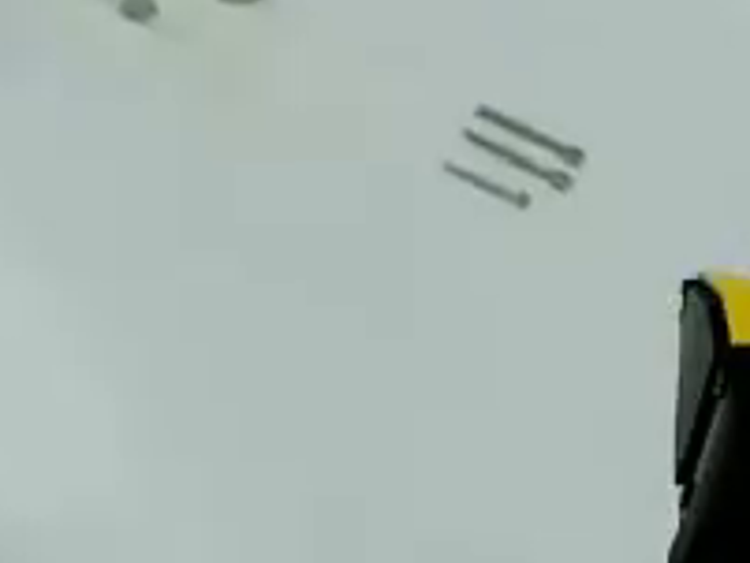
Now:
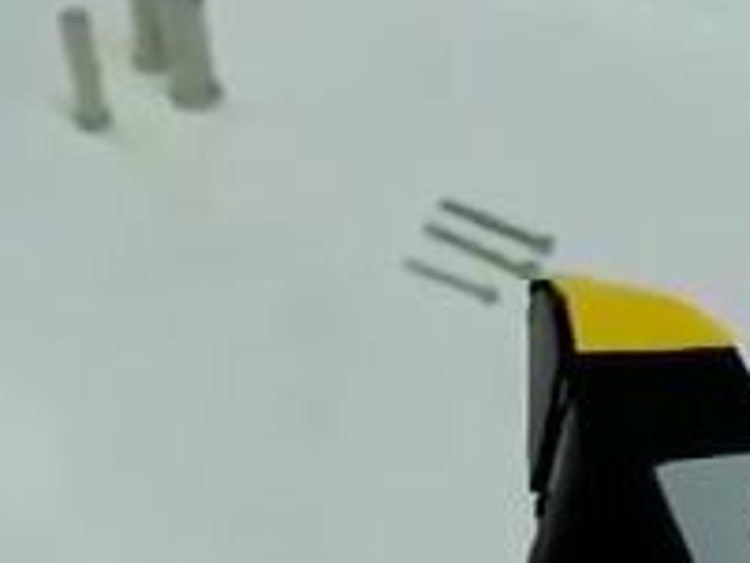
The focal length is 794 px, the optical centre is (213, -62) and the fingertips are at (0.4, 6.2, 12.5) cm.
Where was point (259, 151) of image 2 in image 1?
[302, 46]
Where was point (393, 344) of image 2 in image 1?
[429, 243]
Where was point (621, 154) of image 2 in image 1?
[655, 78]
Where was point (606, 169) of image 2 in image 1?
[639, 91]
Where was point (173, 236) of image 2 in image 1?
[215, 125]
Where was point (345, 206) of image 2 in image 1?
[385, 107]
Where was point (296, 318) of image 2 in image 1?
[335, 211]
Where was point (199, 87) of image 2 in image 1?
out of view
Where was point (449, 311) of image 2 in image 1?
[485, 216]
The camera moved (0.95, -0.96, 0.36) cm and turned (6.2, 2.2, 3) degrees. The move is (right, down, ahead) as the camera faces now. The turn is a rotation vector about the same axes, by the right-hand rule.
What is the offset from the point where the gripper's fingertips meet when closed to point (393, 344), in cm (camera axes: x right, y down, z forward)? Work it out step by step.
Match in image 1: (429, 243)
Lens distortion: too large to triangulate
Depth ≈ 24.3 cm
Right of the camera ≈ 6.2 cm
Down from the camera ≈ 14.0 cm
Offset = (right, down, depth) − fingertips = (6.2, 14.0, 24.3) − (0.4, 6.2, 12.5) = (5.8, 7.8, 11.8) cm
Would closing now pinch that exact spot? no
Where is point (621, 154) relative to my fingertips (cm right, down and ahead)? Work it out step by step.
Match in image 1: (655, 78)
Lens distortion: too large to triangulate
Depth ≈ 31.6 cm
Right of the camera ≈ 18.4 cm
Down from the camera ≈ 9.8 cm
Offset = (right, down, depth) − fingertips = (18.4, 9.8, 31.6) − (0.4, 6.2, 12.5) = (18.0, 3.6, 19.1) cm
Would closing now pinch that exact spot? no
